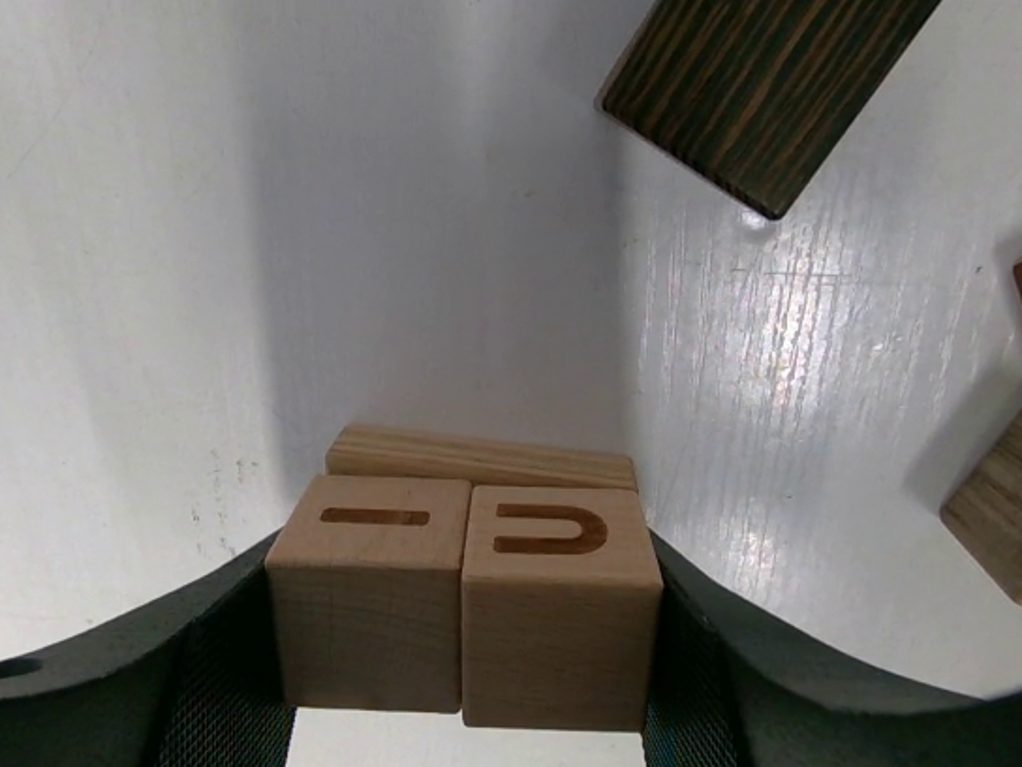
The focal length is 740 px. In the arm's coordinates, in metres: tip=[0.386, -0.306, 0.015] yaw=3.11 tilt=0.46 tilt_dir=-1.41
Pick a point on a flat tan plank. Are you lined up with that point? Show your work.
Flat tan plank: at (480, 459)
Where the gripper would land: (469, 533)
Error right in the image ≈ 0.002 m
Error up in the image ≈ 0.016 m
Image right, in the arm's axes = (cos(yaw), sin(yaw)) = (cos(3.11), sin(3.11)) = (-1.000, 0.032)
Image up, in the arm's axes = (-sin(yaw), cos(yaw)) = (-0.032, -1.000)
Move = error right · image right + error up · image up = 0.002 · (-1.000, 0.032) + 0.016 · (-0.032, -1.000) = (-0.003, -0.016) m
New position = tip + move = (0.386, -0.306) + (-0.003, -0.016) = (0.383, -0.322) m
Length of the move = √((-0.003)² + (-0.016)²) = 0.016 m
Lined up (within 0.02 m)? 0.016 < 0.02, so yes
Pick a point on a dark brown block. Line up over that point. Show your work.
Dark brown block: at (765, 76)
Where the gripper would land: (469, 533)
Error right in the image ≈ 0.041 m
Error up in the image ≈ 0.082 m
Image right, in the arm's axes = (cos(yaw), sin(yaw)) = (cos(3.11), sin(3.11)) = (-1.000, 0.032)
Image up, in the arm's axes = (-sin(yaw), cos(yaw)) = (-0.032, -1.000)
Move = error right · image right + error up · image up = 0.041 · (-1.000, 0.032) + 0.082 · (-0.032, -1.000) = (-0.044, -0.081) m
New position = tip + move = (0.386, -0.306) + (-0.044, -0.081) = (0.342, -0.387) m
Length of the move = √((-0.044)² + (-0.081)²) = 0.092 m
Lined up before the move (within 0.02 m)? 0.092 ≥ 0.02, so no
